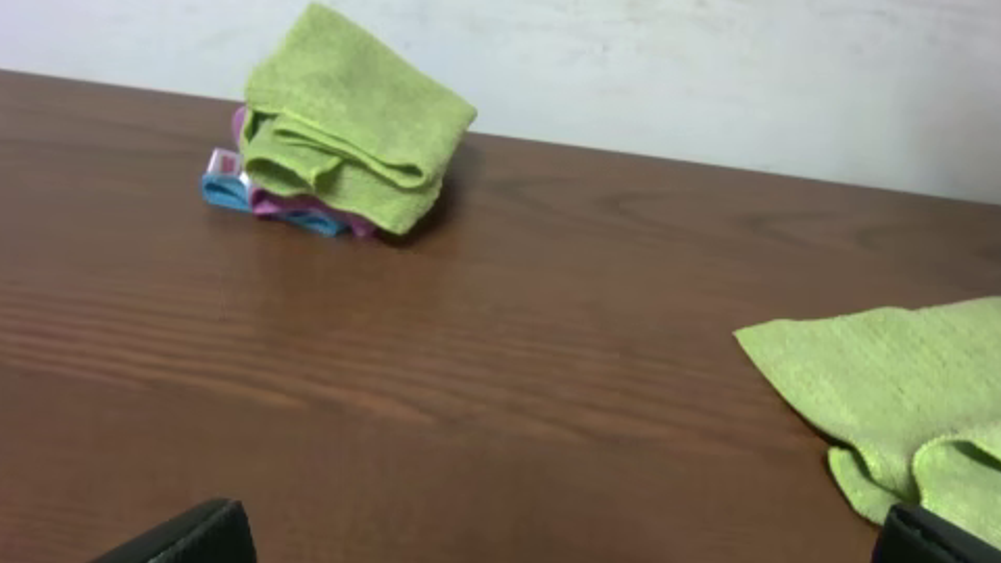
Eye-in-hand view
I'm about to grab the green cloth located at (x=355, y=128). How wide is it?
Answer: 13.0 centimetres
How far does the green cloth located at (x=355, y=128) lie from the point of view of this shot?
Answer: 40.6 centimetres
